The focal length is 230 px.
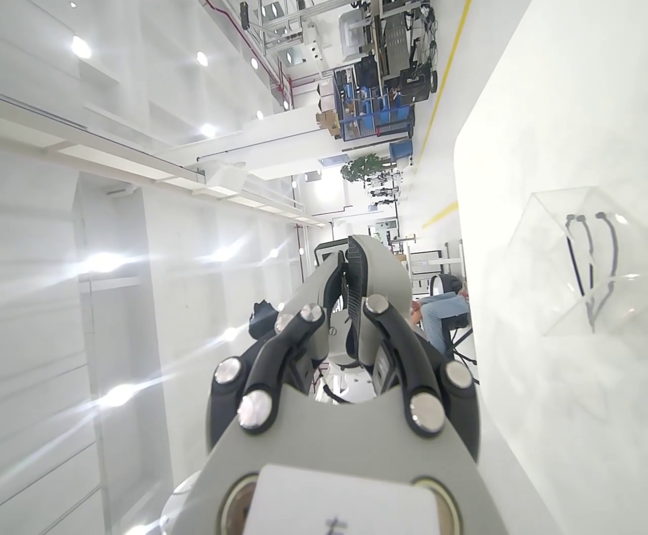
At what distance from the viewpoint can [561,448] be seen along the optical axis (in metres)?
0.25

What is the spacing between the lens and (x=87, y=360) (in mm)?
2971

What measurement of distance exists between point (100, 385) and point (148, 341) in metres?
0.66

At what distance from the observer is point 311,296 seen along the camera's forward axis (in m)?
0.10

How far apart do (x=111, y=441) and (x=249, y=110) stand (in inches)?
251.67

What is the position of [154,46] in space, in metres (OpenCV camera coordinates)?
(-3.183, -3.422, 3.791)

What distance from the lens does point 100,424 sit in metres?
2.93

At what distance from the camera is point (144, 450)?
3.28 m

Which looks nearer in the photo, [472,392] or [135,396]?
[472,392]

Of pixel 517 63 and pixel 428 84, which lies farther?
pixel 428 84

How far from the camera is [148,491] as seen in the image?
3131 mm

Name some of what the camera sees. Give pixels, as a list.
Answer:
- clear box (551, 283)

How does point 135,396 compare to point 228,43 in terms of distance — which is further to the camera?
point 228,43

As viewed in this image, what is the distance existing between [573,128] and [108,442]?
503.4cm

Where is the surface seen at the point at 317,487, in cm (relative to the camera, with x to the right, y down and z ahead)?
(-0.6, 5.0, 4.8)

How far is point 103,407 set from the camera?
2.99m

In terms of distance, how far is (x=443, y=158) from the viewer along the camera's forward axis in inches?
121.52

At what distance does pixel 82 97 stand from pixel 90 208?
1554 mm
